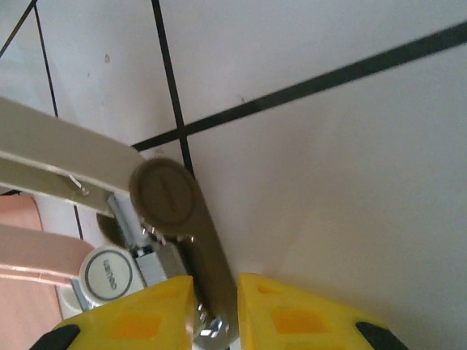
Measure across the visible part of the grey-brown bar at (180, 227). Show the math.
True span ≈ 6.6 cm
Edge pixels: (150, 159), (232, 342)
Apparent span = √((232 - 150)² + (342 - 159)²) = 201 px
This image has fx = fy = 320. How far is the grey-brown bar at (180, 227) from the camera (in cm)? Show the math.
Distance = focal length × true span / apparent span = 320 × 6.6 / 201 = 10.5 cm
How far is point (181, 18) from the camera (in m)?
0.105
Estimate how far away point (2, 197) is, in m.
0.217
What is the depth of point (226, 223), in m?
0.105
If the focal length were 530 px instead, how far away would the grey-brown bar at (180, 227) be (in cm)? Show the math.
Distance = focal length × true span / apparent span = 530 × 6.6 / 201 = 17.4 cm
